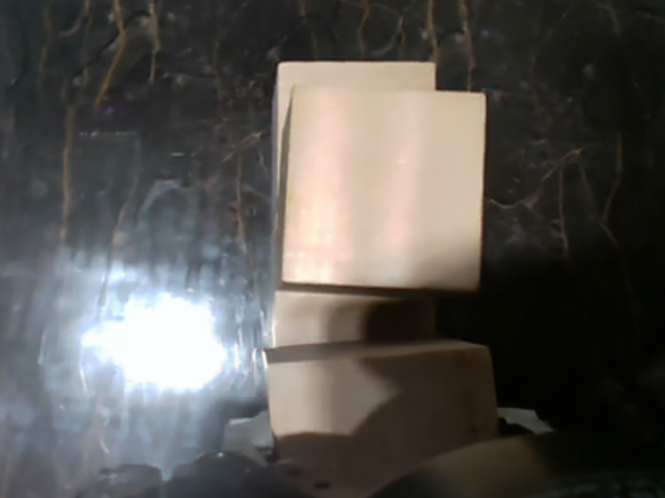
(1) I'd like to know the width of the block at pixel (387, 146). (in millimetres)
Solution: 58
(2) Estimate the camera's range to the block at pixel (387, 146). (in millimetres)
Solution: 219
